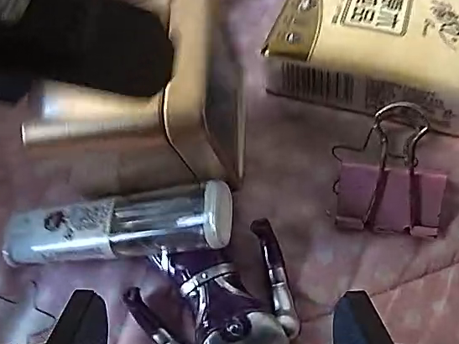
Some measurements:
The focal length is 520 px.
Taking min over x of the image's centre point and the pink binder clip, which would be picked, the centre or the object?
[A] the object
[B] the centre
[B] the centre
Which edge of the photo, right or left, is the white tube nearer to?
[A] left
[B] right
[A] left
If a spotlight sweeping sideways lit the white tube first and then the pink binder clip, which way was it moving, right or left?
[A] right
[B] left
[A] right
